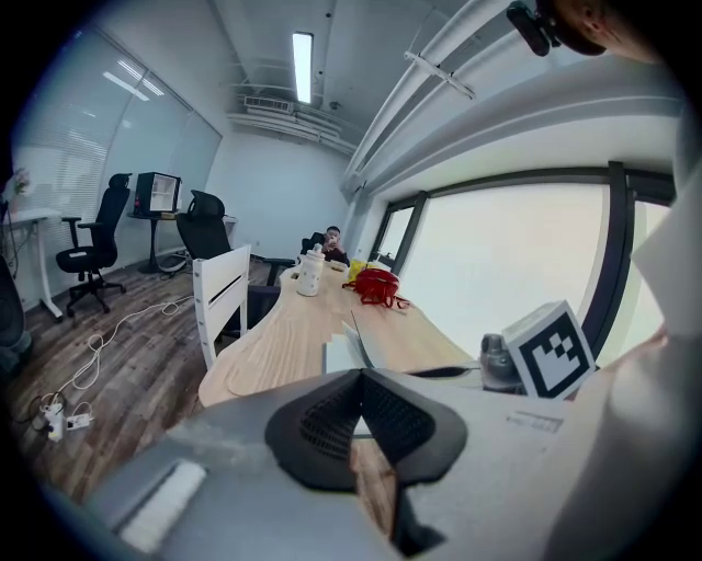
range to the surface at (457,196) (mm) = 1225
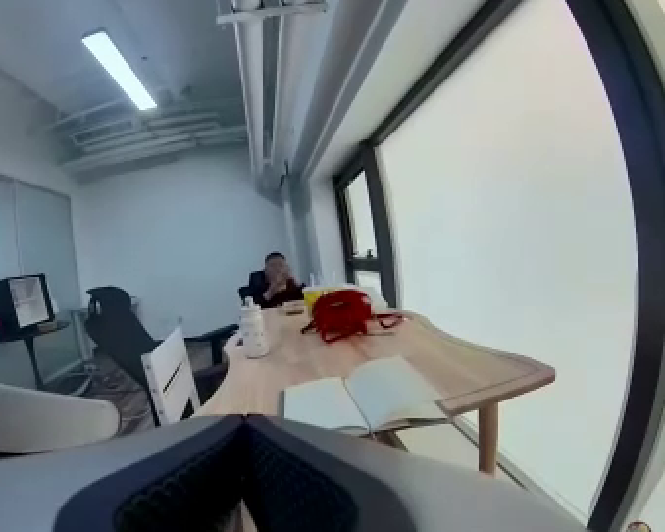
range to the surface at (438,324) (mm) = 1718
